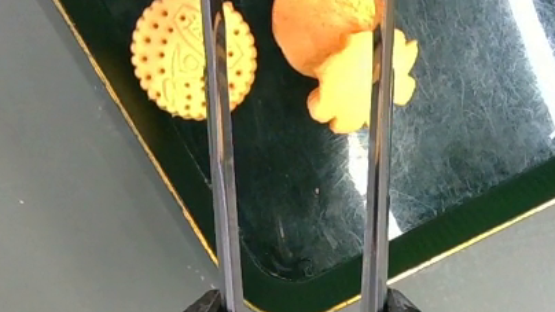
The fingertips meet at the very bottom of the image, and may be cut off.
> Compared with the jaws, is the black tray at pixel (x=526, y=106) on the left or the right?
Right
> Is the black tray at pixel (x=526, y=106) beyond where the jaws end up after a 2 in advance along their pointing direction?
Yes
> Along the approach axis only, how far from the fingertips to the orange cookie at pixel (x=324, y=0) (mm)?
114 mm
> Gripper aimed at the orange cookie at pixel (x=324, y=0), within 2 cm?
No
